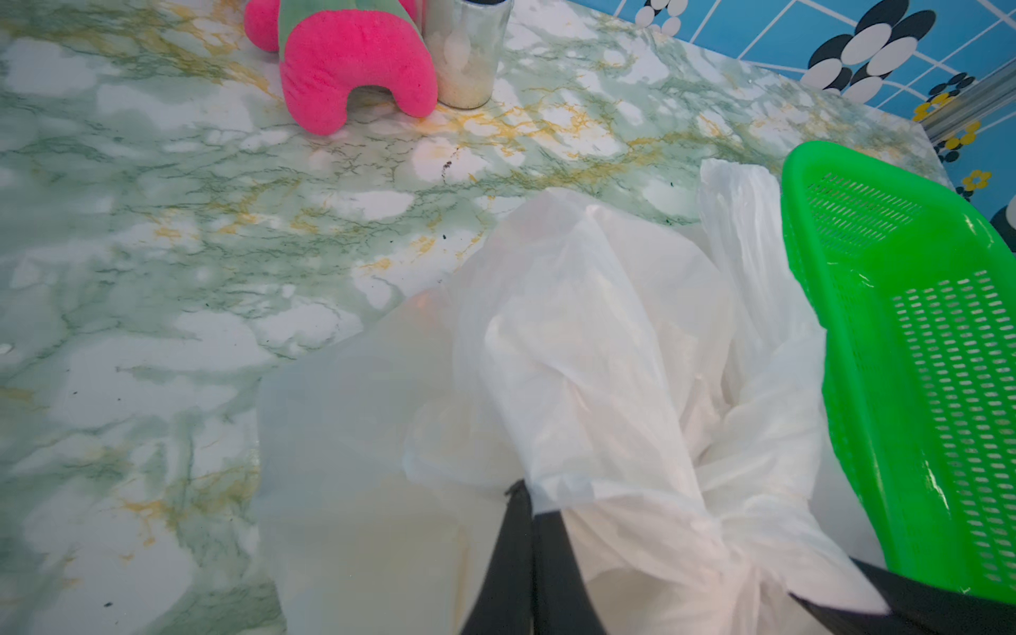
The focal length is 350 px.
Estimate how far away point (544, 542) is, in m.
0.07
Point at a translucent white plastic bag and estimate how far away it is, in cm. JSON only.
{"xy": [605, 366], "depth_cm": 9.5}
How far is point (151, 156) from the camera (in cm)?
22.5
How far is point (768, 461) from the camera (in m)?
0.10
